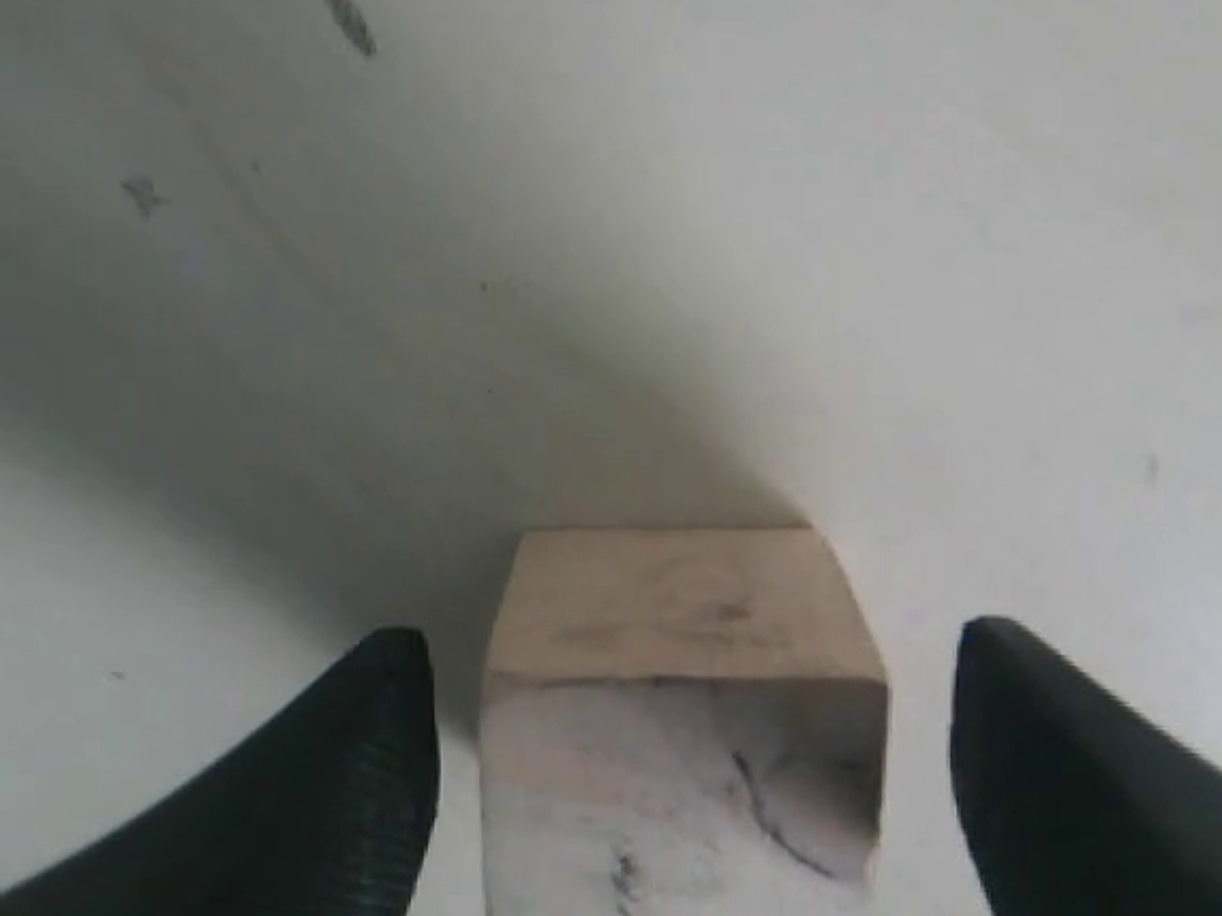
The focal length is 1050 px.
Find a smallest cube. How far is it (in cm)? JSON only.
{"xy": [685, 707], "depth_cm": 10.3}
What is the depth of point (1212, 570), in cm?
14.5
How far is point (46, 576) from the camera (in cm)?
13.8
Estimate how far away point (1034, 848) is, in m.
0.097
